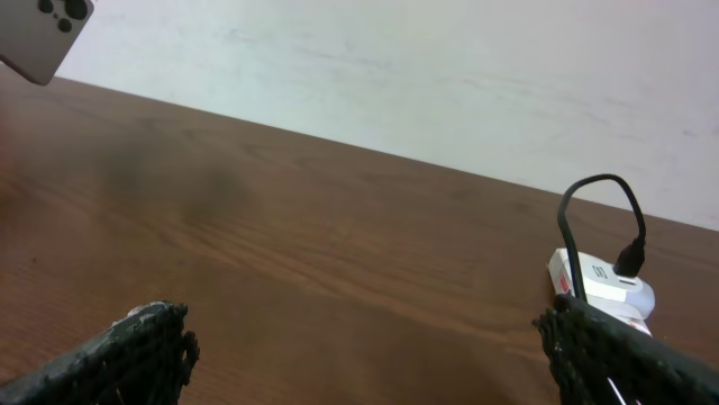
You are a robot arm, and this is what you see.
What is the distance that the fingertips are from the white adapter located at <620, 296>?
A: 31 cm
B: 50 cm
-> A
